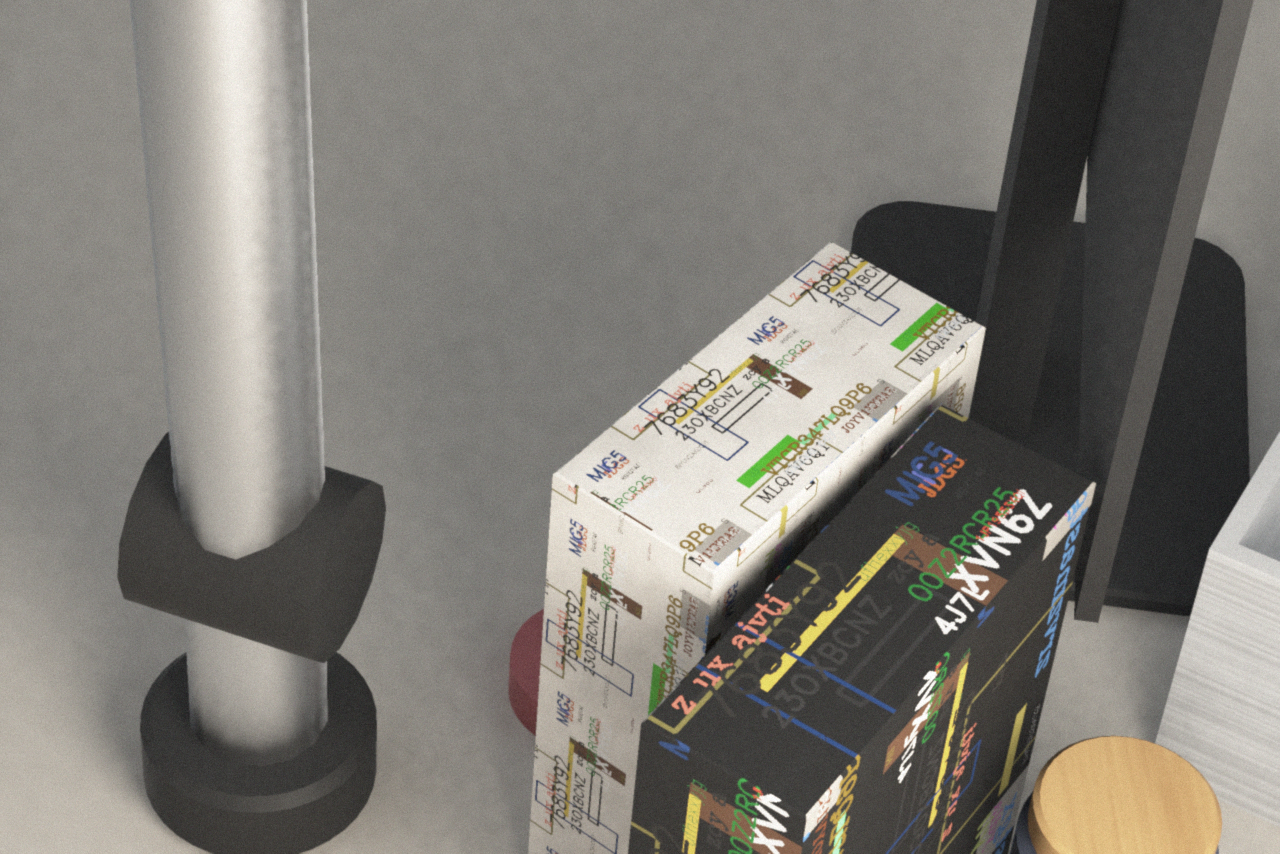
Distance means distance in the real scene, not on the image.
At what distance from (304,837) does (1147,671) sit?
33.2cm

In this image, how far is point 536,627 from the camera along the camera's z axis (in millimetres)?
1195

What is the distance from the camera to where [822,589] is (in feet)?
3.159

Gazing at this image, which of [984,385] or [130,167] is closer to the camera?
[984,385]

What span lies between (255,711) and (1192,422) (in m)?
0.428

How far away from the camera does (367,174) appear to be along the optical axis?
4.598 ft

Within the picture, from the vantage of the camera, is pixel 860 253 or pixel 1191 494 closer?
pixel 1191 494

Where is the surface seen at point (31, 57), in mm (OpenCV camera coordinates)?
(-275, -167, 1444)

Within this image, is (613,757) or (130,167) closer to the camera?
(613,757)

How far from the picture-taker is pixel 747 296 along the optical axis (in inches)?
53.60

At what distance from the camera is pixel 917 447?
100.9cm

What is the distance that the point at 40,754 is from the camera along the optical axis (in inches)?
45.72

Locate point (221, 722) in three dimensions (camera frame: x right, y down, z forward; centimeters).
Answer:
(-14.5, 10.2, 110.7)

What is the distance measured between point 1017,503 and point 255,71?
0.906 feet

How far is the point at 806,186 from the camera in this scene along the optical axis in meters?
1.415

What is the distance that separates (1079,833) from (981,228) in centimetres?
43.5

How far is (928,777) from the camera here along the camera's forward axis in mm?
994
